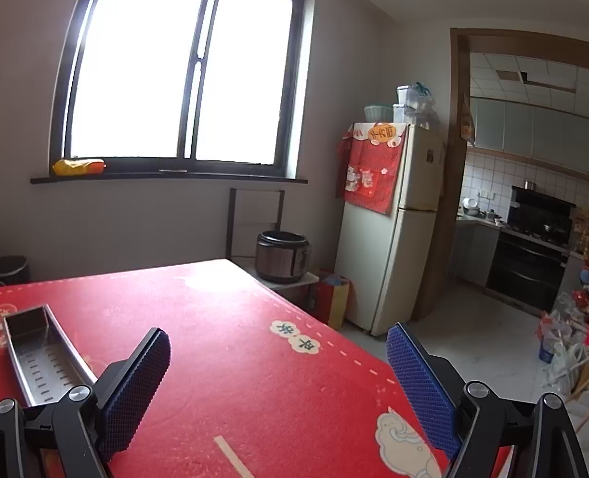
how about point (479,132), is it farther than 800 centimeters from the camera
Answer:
no
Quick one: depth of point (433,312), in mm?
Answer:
That's 2375 millimeters.
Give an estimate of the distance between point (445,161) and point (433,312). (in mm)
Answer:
approx 1296 millimeters
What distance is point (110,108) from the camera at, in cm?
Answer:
Roughly 116.6 centimeters.
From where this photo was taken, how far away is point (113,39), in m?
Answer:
1.043 meters from the camera.
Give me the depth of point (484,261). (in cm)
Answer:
Its depth is about 293.9 centimeters.
